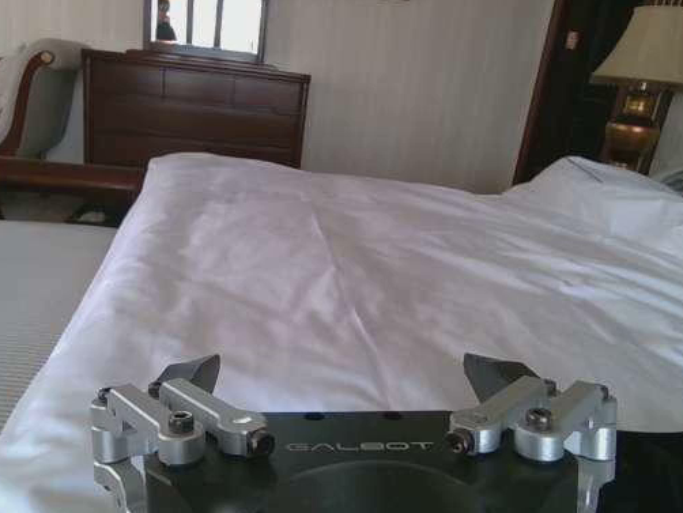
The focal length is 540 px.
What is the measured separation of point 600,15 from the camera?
3.25 meters

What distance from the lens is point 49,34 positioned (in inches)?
112.89

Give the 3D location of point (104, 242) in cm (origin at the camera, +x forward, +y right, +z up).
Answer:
(122.9, -55.8, 3.2)

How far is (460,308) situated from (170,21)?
2.86m

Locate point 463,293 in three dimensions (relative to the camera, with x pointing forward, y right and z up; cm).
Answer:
(75.8, 16.9, -5.1)

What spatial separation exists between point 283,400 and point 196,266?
343 millimetres

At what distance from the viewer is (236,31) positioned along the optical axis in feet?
9.98

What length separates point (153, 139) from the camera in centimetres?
272.0

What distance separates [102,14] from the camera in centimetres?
288.6

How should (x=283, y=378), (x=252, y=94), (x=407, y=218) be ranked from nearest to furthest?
(x=283, y=378) < (x=407, y=218) < (x=252, y=94)

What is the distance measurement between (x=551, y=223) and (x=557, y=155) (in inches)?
97.89

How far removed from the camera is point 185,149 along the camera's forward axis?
9.123ft

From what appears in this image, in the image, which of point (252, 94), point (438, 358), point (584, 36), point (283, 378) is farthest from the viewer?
point (584, 36)

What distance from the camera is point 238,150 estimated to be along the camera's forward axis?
283.9 centimetres

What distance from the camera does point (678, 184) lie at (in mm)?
2103

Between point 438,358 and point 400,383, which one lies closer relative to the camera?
point 400,383

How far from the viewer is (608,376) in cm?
58.3

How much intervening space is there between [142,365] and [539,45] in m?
3.63

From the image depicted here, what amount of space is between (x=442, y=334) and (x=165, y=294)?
0.33 m

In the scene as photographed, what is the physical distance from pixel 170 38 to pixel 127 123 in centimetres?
64.9

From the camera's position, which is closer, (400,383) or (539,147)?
(400,383)

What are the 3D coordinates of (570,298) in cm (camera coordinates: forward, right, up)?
(79.1, 33.0, -6.1)

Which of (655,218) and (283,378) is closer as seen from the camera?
(283,378)
